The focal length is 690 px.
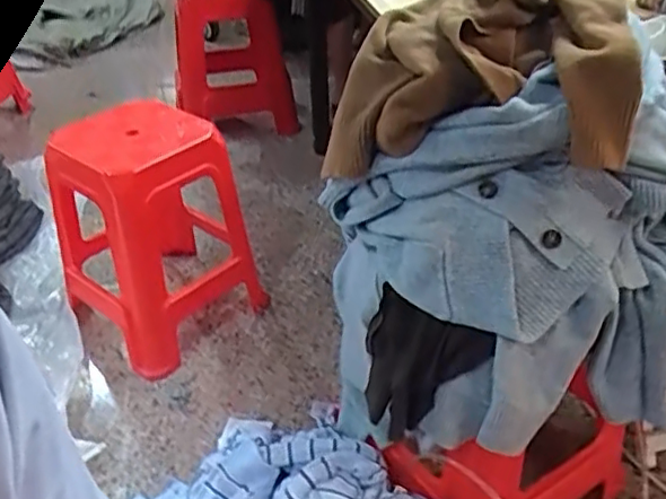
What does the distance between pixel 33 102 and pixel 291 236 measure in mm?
1053

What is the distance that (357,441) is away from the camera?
108.2 cm

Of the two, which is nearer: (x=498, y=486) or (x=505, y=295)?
(x=505, y=295)

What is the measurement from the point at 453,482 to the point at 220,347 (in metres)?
0.63

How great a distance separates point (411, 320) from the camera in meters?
0.87

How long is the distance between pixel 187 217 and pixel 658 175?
43.09 inches

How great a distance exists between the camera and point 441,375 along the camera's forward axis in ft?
2.86

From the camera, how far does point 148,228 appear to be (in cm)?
131.2

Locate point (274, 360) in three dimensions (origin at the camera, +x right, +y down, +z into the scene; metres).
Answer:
(-0.123, 0.235, 1.458)

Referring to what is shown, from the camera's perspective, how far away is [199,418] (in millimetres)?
1344

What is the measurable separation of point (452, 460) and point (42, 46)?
2193mm

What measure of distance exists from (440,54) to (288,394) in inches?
32.68

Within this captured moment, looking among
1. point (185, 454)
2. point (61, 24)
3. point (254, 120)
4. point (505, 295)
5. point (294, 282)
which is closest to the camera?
point (505, 295)

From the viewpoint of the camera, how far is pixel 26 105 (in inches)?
85.21

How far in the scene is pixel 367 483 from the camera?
100.9 centimetres

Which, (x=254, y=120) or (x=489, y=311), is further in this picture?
(x=254, y=120)

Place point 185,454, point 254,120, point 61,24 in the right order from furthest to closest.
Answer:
point 61,24
point 254,120
point 185,454

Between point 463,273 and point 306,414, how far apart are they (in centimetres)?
65.5

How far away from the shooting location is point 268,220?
6.097 feet

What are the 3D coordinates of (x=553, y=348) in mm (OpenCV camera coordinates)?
(273, 122, 854)

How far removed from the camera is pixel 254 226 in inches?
70.95

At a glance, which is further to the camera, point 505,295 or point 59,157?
point 59,157

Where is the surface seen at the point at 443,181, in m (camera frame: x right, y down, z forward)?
(0.129, -0.080, 0.812)
